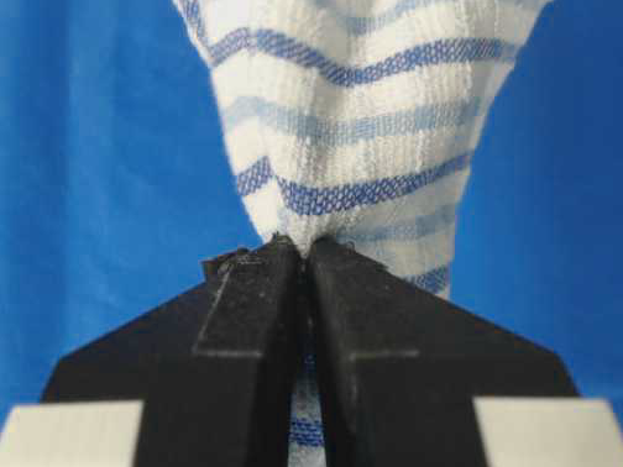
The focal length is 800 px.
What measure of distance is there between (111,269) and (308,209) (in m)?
0.185

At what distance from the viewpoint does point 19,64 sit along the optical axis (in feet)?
1.056

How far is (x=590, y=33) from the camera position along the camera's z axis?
1.101ft

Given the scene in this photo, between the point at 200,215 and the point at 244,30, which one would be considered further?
the point at 200,215

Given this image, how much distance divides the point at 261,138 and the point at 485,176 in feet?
0.634

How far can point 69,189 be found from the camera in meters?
0.319

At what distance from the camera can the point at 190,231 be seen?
31.9 cm

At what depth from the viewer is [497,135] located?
1.086 feet

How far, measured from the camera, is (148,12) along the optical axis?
326 mm

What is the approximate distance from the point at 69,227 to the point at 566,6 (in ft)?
0.733

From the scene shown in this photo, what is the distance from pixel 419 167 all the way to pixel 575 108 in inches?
8.03

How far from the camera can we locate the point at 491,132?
33.1cm

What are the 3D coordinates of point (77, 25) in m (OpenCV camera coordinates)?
(-0.095, -0.085, 0.324)

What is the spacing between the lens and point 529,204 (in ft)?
1.078

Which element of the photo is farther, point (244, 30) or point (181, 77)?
point (181, 77)

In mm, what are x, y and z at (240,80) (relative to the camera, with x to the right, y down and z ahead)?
(-14, -30, 155)

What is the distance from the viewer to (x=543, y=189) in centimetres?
33.0

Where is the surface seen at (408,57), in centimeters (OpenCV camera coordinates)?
(1.8, -3.3, 15.0)

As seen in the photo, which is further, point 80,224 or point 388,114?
point 80,224

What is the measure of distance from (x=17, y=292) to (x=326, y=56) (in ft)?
0.684

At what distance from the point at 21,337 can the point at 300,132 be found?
0.206 metres
